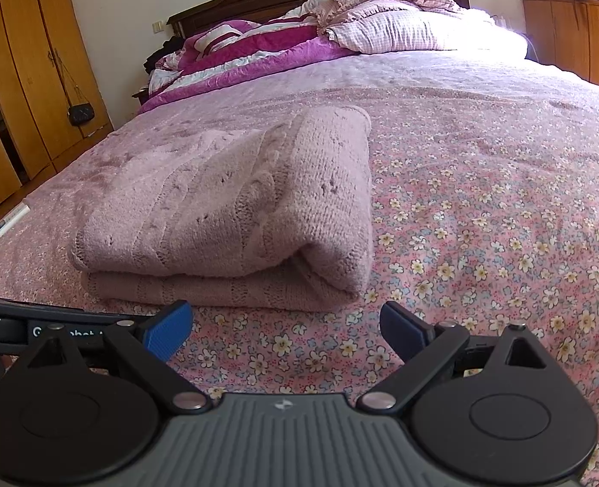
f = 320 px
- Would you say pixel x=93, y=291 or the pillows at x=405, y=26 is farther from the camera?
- That's the pillows at x=405, y=26.
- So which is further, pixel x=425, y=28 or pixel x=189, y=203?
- The farther one is pixel x=425, y=28.
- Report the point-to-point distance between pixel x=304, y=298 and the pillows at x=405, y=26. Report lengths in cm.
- The distance is about 138.3 cm.
